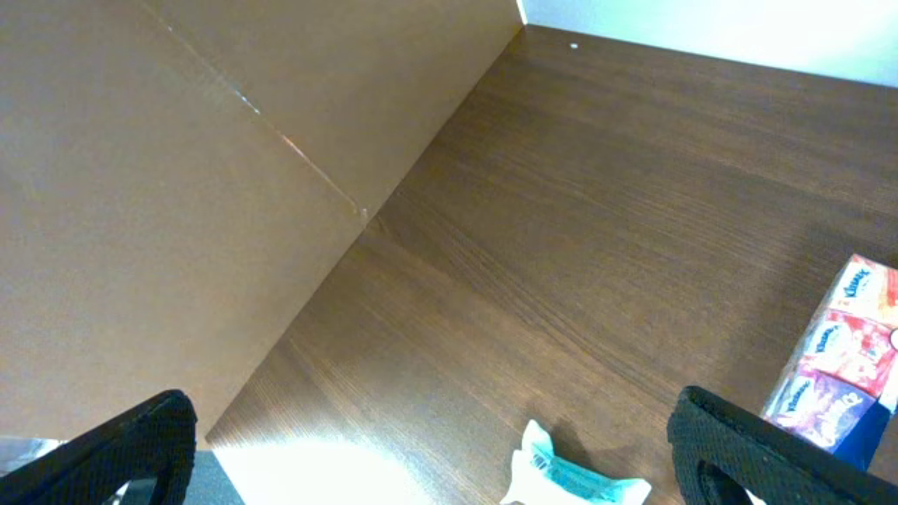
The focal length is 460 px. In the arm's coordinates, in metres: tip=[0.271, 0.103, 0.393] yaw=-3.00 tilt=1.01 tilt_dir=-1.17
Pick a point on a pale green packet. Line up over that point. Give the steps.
Pale green packet: pixel (550, 483)
Where the gripper would land: (610, 482)
Gap right in the picture ≈ -0.049 m
Gap up in the picture ≈ -0.001 m
Picture right, in the arm's axes = (cos(yaw), sin(yaw)) = (cos(-3.00), sin(-3.00)) = (-0.990, -0.141)
Picture up, in the arm's axes = (-sin(yaw), cos(yaw)) = (0.141, -0.990)
Move = gap right * picture right + gap up * picture up = -0.049 * (-0.990, -0.141) + (-0.001) * (0.141, -0.990) = (0.048, 0.008) m
Goal = tip + move = (0.271, 0.103) + (0.048, 0.008) = (0.319, 0.111) m
Distance to move = sqrt(0.048^2 + 0.008^2) = 0.049 m
Lined up before moving (within 0.02 m)? 0.049 >= 0.02, so no
